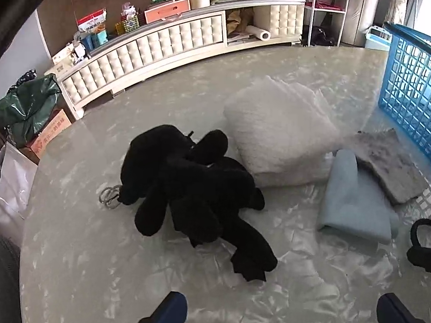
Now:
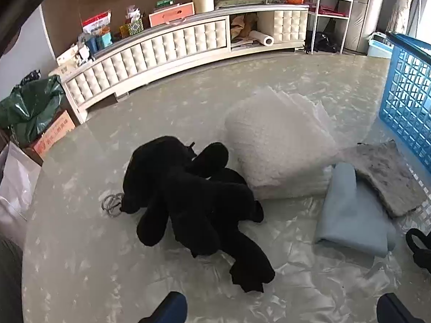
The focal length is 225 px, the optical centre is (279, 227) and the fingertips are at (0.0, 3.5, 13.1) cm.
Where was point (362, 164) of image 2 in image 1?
[363, 151]
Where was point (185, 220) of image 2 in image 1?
[184, 209]
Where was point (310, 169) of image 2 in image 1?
[311, 156]
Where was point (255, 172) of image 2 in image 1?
[256, 159]
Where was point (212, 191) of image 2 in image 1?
[213, 178]
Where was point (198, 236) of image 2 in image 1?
[198, 223]
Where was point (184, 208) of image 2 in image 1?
[184, 195]
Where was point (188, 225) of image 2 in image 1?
[188, 213]
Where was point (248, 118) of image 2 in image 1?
[248, 107]
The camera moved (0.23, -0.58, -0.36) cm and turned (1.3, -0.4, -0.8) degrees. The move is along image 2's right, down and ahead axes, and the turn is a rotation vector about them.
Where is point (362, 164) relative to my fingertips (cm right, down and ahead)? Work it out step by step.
Match in image 1: (363, 151)
Lens distortion: too large to triangulate
Depth ≈ 21.6 cm
Right of the camera ≈ 8.6 cm
Down from the camera ≈ -6.6 cm
From the fingertips = (right, down, depth) - fingertips = (8.6, -6.6, 21.6) - (0.0, 3.5, 13.1) = (8.6, -10.1, 8.5) cm
Would closing now pinch that exact spot? no
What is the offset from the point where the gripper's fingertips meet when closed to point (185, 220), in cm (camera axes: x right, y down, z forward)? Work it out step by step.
Match in image 1: (184, 209)
Lens distortion: small
Corrected for the turn = (184, 209) rotated by (-1.3, 0.4, 0.8) degrees = (186, 213)
Parallax in y = 213 - 220 = -7 px, too small to triangulate
Depth ≈ 14.1 cm
Right of the camera ≈ -6.3 cm
Down from the camera ≈ -0.5 cm
From the fingertips = (right, down, depth) - fingertips = (-6.3, -0.5, 14.1) - (0.0, 3.5, 13.1) = (-6.3, -4.0, 1.0) cm
Would closing now pinch that exact spot? no
